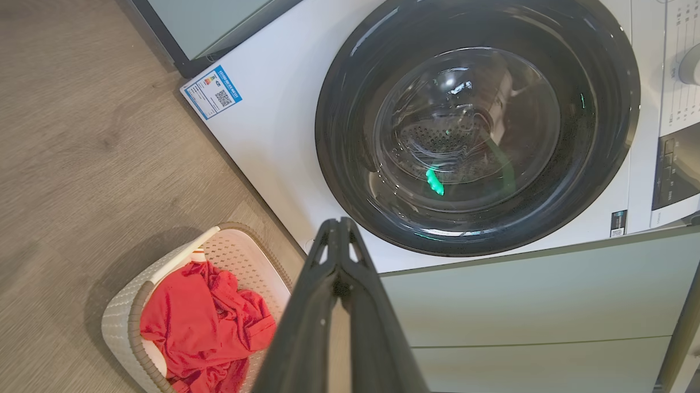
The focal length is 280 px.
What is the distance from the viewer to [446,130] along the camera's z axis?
492mm

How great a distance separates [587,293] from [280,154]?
2.533ft

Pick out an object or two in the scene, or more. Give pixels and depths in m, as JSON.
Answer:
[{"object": "laundry basket", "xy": [121, 313], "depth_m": 0.317}]

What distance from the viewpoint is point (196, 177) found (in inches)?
22.13

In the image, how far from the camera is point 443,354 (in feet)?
3.343

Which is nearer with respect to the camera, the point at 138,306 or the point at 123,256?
the point at 138,306

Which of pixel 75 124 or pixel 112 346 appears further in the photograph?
pixel 75 124

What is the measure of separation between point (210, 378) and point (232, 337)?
65mm

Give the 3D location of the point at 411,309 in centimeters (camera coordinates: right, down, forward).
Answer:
(18.4, 34.0, 85.6)

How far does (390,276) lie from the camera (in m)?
0.772

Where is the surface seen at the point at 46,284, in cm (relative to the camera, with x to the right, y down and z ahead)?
(-38.3, 11.2, 33.2)

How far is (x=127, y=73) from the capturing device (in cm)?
48.8

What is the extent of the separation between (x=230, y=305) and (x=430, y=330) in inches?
27.07

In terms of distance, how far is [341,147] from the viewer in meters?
0.499

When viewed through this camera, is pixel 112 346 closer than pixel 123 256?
Yes

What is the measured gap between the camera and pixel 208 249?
46.5cm

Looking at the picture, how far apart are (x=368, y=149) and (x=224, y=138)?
0.312 m

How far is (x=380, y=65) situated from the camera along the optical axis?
415mm
